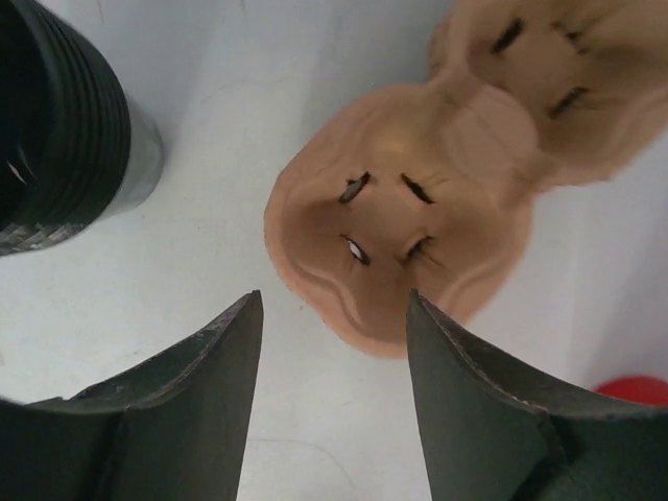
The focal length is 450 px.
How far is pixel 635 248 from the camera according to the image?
0.287 m

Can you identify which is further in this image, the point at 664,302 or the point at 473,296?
the point at 664,302

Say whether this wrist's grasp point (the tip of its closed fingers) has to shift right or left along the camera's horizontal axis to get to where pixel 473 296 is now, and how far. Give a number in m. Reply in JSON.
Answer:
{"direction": "right", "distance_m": 0.063}

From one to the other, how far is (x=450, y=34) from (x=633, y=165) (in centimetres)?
16.6

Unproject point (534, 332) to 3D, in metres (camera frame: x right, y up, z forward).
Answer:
(0.129, -0.053, 0.288)

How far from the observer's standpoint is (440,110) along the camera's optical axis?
0.196m

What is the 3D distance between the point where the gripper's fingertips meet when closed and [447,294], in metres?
0.076

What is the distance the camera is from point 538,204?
28.0 cm

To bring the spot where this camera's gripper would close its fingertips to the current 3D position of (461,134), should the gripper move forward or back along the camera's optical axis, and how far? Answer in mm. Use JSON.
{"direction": "forward", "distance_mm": 45}

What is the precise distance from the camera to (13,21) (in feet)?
0.412

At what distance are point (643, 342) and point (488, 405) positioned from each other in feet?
0.954

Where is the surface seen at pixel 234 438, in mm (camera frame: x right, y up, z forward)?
(-24, -46, 110)

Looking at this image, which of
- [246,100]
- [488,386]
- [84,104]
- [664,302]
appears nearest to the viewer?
[488,386]

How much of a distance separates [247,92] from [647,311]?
0.951 ft

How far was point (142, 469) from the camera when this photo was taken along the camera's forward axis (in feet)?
0.193

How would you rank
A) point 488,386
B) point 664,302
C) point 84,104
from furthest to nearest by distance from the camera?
point 664,302
point 84,104
point 488,386

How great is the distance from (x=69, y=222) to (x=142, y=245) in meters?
0.116

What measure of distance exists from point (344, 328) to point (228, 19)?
18.4cm

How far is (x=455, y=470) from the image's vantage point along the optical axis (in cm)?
9.0

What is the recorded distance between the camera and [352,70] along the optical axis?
261mm

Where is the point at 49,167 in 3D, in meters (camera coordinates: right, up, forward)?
(-0.078, 0.023, 0.123)

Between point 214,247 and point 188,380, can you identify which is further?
point 214,247

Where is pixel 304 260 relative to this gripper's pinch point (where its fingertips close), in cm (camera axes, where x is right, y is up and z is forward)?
(-1.3, 1.3, 5.1)

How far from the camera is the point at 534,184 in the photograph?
0.655ft

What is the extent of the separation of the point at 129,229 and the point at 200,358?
0.196m

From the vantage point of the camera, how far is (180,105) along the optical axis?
0.255m

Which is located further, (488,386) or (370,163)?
(370,163)
